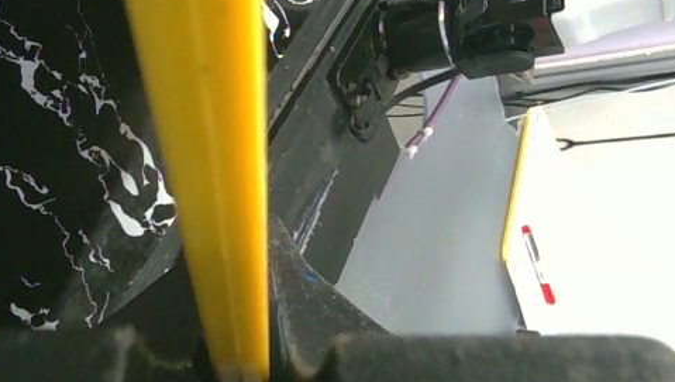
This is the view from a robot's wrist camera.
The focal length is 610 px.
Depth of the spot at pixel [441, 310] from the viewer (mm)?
Depth: 625 millimetres.

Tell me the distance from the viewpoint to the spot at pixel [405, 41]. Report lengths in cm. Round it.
Its depth is about 50 centimetres.

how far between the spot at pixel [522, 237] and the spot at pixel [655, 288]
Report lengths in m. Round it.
They're about 2.05 metres apart.

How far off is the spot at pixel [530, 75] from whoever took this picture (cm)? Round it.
82 centimetres from the camera.

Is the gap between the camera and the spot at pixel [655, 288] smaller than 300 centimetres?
yes

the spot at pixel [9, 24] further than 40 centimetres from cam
no

